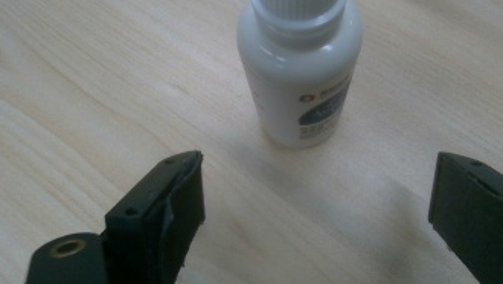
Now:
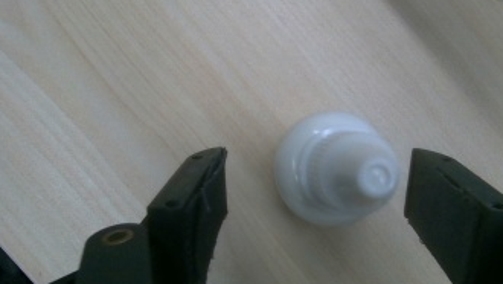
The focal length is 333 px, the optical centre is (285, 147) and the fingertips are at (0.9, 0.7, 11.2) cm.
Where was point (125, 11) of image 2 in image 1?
[94, 27]
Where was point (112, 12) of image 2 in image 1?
[82, 31]
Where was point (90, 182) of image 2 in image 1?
[71, 186]
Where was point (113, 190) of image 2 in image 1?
[98, 189]
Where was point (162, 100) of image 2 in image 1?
[136, 90]
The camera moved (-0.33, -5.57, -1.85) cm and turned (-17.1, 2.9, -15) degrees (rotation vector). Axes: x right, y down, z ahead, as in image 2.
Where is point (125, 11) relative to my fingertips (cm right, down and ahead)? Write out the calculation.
Match in image 1: (94, 27)
Lens distortion: small
With the camera's turn undone = (94, 27) rotated by (17.1, -2.9, 15) degrees = (90, -173)
Disparity in y = -173 - 11 = -184 px
Pixels from centre = -173 - 147 = -320 px
Depth = (focal length * move down - pixels from centre * move ahead) / disparity = (333 * (-5.57) - (-320) * (-1.85)) / (-184) = (-1854.81 - 592) / (-184) = -2446.81 / (-184) = 13.3 cm
Right of the camera = (x - centre x) * depth / focal length = (125 - 285) * 13.3 / 333 = -6.4 cm
Down from the camera = (y - centre y) * depth / focal length = (11 - 147) * 13.3 / 333 = -5.4 cm
Offset = (right, down, depth) - fingertips = (-6.4, -5.4, 13.3) - (0.9, 0.7, 11.2) = (-7.3, -6.1, 2.1) cm
Between the fingers? no
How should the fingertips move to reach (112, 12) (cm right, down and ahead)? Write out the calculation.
Match in image 1: (82, 31)
Lens distortion: small
With the camera's turn undone = (82, 31) rotated by (17.1, -2.9, 15) degrees = (74, -172)
Disparity in y = -172 - 12 = -184 px
Pixels from centre = -172 - 147 = -319 px
Depth = (focal length * move down - pixels from centre * move ahead) / disparity = (333 * (-5.57) - (-319) * (-1.85)) / (-184) = (-1854.81 - 590.15) / (-184) = -2444.96 / (-184) = 13.3 cm
Right of the camera = (x - centre x) * depth / focal length = (112 - 285) * 13.3 / 333 = -6.9 cm
Down from the camera = (y - centre y) * depth / focal length = (12 - 147) * 13.3 / 333 = -5.4 cm
Offset = (right, down, depth) - fingertips = (-6.9, -5.4, 13.3) - (0.9, 0.7, 11.2) = (-7.8, -6.1, 2.1) cm
Between the fingers? no
